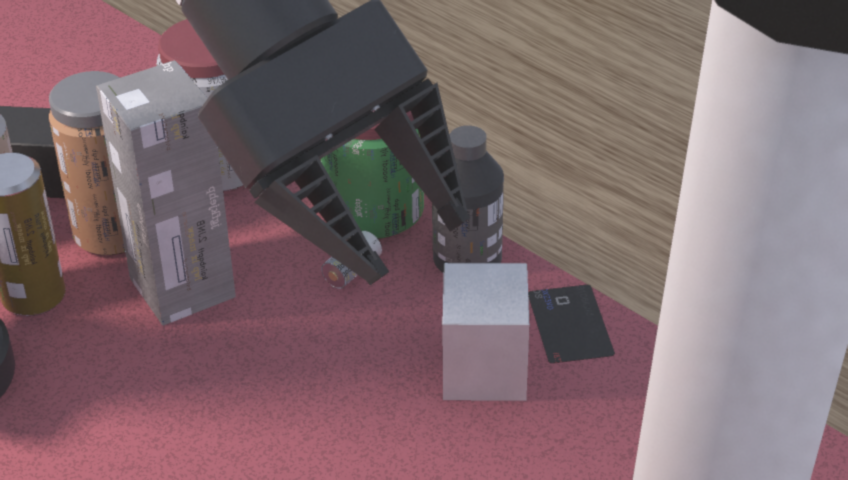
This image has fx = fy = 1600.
Operator: How far would I have to move to get from the card seen at 570,324 to the surface at 650,278 in a straight line?
Robot: 0.98 meters.
Operator: Can you tell how far the box seen at 167,191 is from the camera?
Robot: 1.23 meters.
Operator: Check: the card seen at 570,324 nearer than 3 meters to camera? Reply YES or NO.
Robot: YES.
Operator: depth of the can seen at 27,240
Robot: 1.26 meters.
Operator: Compute the depth of the bottle seen at 479,201 in camera coordinates.
Robot: 1.29 meters.
